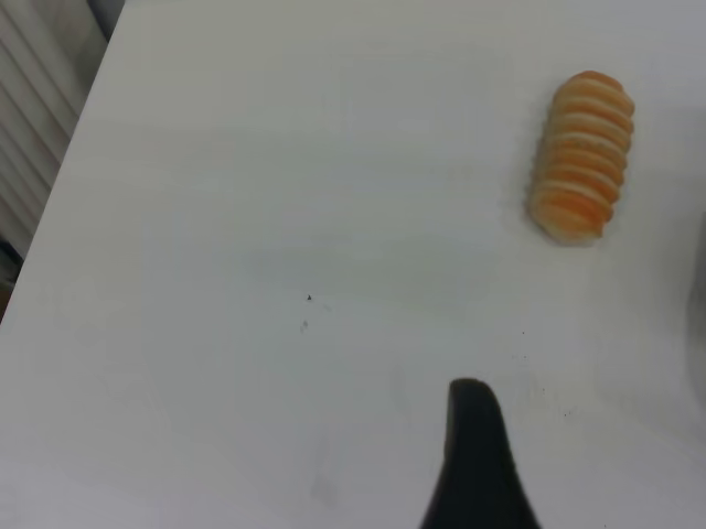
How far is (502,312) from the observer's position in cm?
48.5

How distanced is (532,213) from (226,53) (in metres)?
0.296

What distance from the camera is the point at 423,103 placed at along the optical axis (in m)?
0.565

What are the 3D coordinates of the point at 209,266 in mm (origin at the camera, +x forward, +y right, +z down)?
(504, -113, -5)

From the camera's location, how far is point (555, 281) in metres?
0.495

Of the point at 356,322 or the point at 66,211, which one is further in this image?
the point at 66,211

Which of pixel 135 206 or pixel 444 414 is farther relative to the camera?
pixel 135 206

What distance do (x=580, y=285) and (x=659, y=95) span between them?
0.193 metres

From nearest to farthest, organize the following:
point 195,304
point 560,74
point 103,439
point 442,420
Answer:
point 442,420 → point 103,439 → point 195,304 → point 560,74

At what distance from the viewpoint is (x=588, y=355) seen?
0.472 metres

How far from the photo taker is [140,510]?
1.417 ft

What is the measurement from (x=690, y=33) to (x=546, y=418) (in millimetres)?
372

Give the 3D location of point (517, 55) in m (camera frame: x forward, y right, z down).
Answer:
(0.584, 0.135, -0.187)

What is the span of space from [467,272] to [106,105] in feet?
1.079

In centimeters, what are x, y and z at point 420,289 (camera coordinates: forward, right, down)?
(49.4, 4.4, 1.2)

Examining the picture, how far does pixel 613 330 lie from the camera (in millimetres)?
479

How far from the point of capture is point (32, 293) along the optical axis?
0.496 m

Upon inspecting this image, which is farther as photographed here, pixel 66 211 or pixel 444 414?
pixel 66 211

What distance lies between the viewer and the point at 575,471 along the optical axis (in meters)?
0.439

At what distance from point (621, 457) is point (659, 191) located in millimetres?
211

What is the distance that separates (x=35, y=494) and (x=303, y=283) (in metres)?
0.222

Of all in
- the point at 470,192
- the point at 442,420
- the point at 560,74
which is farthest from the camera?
the point at 560,74

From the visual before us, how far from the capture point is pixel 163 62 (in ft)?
1.920
